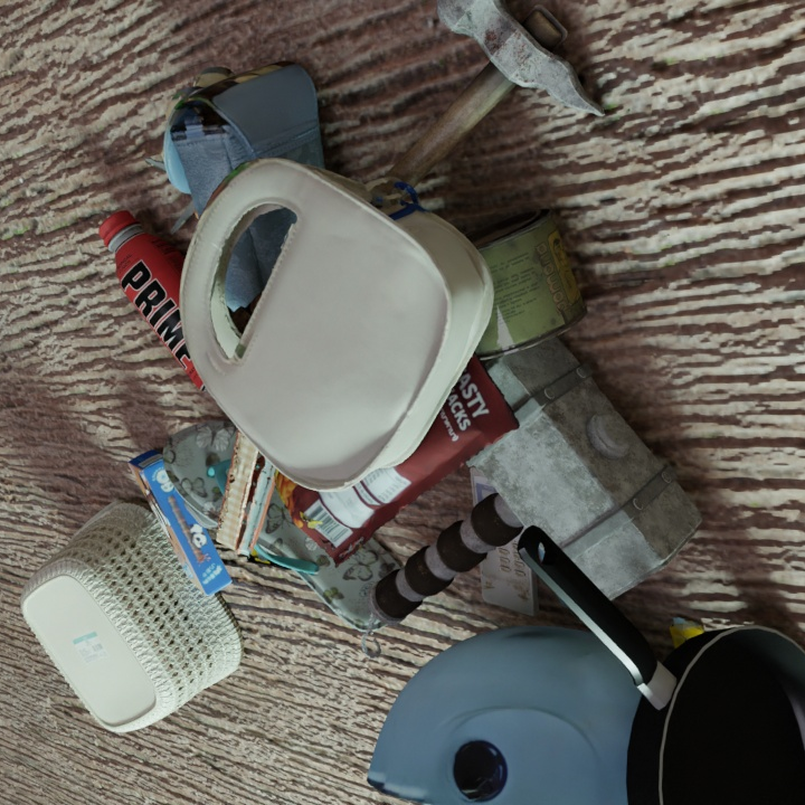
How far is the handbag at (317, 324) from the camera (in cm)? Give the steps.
Edges: (191, 238), (463, 373)
Physical span across the line of sight ≈ 19.7 cm
Span in the image = √((463 - 191)² + (373 - 238)²) = 304 px
Focal length ≈ 1030 px
Depth = focal length · physical span / span in the image = 1030 · 19.7 / 304 = 66.7 cm
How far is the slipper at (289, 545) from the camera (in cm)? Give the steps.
Edges: (163, 450), (380, 623)
Physical span across the line of sight ≈ 25.5 cm
Span in the image = √((380 - 163)² + (623 - 450)²) = 278 px
Depth = focal length · physical span / span in the image = 1030 · 25.5 / 278 = 94.5 cm
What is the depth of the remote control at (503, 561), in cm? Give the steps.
Edges: (471, 468), (533, 615)
Physical span across the line of sight ≈ 13.2 cm
Span in the image = √((533 - 471)² + (615 - 468)²) = 160 px
Depth = focal length · physical span / span in the image = 1030 · 13.2 / 160 = 85.0 cm
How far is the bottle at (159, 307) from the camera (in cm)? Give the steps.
Edges: (126, 211), (200, 387)
Physical span across the line of sight ≈ 17.4 cm
Span in the image = √((200 - 126)² + (387 - 211)²) = 191 px
Depth = focal length · physical span / span in the image = 1030 · 17.4 / 191 = 93.8 cm
